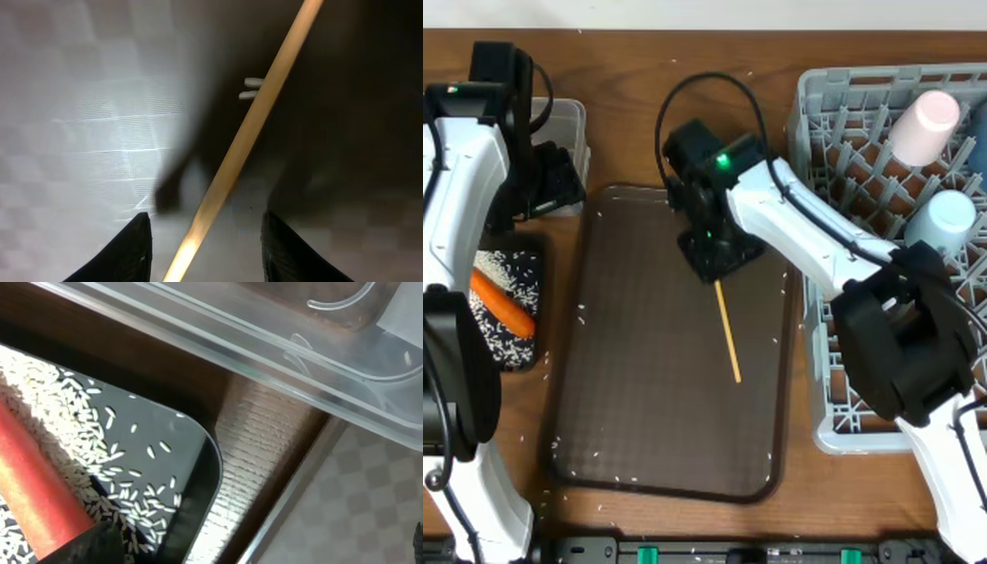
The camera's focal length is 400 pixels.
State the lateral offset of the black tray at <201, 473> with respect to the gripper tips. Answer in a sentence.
It comes to 34 millimeters to the left.
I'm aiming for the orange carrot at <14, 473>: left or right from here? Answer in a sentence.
Pretty sure it's left.
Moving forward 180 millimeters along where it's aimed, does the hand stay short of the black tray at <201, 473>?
No.
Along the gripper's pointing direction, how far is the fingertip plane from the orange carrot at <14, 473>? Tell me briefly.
71 millimeters from the fingertips.
